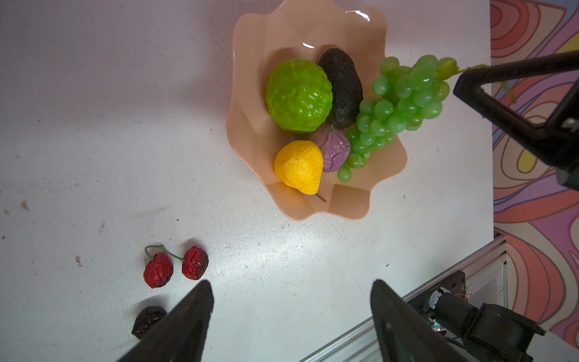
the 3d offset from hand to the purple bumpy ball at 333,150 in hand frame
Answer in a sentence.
The move is 5.4 cm to the right, 0.8 cm up and 16.6 cm forward.
